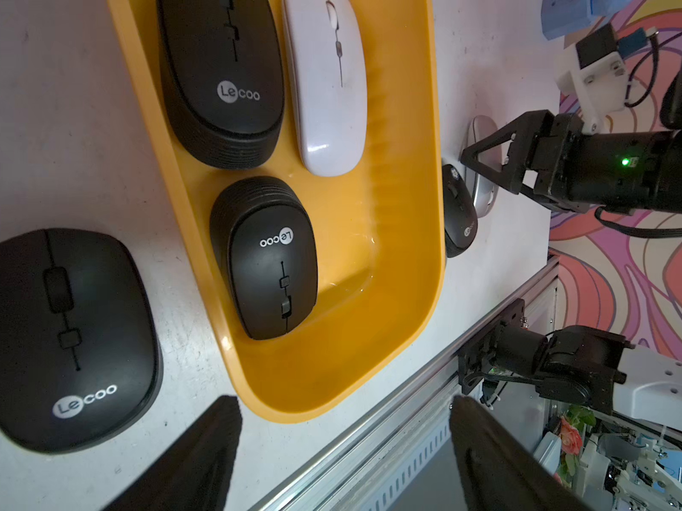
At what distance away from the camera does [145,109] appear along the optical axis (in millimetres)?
92

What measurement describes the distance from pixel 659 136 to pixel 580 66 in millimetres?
90

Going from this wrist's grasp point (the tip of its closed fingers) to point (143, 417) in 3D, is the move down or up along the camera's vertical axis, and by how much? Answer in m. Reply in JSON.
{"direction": "down", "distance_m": 0.037}

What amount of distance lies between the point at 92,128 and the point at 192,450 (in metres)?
0.142

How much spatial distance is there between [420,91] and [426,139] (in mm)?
28

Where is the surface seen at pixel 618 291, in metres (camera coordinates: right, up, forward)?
(0.538, -0.066, 0.551)

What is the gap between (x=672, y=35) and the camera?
42.0 centimetres

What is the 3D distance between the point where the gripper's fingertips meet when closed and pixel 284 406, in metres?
0.066

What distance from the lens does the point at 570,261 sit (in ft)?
1.968

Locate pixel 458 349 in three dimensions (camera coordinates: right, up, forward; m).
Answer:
(0.159, -0.118, 0.386)

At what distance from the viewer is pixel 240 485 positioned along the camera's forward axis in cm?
21.0

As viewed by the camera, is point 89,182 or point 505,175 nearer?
point 89,182

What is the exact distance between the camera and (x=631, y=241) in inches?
20.34

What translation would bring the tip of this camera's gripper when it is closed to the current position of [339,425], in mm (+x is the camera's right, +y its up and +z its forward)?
(-2, -97, 170)

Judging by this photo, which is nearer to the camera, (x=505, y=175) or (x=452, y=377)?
(x=505, y=175)

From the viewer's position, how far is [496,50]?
1.108 feet

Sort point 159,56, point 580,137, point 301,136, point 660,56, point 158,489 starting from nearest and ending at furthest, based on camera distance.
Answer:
point 158,489 < point 159,56 < point 301,136 < point 580,137 < point 660,56

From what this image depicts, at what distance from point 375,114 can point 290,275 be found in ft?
0.435

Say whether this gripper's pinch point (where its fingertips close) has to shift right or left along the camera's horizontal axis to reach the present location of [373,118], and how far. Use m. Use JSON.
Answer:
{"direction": "right", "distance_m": 0.025}

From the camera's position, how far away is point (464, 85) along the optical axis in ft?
1.012

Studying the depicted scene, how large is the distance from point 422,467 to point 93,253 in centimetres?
40.8

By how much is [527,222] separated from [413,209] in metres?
0.363

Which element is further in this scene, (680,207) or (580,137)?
(580,137)

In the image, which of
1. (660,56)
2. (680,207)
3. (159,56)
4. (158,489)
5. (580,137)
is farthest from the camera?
(660,56)

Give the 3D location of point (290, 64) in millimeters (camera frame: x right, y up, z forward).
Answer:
(-30, 108, 170)

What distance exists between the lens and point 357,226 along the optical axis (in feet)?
0.789

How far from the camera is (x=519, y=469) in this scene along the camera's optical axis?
63 mm
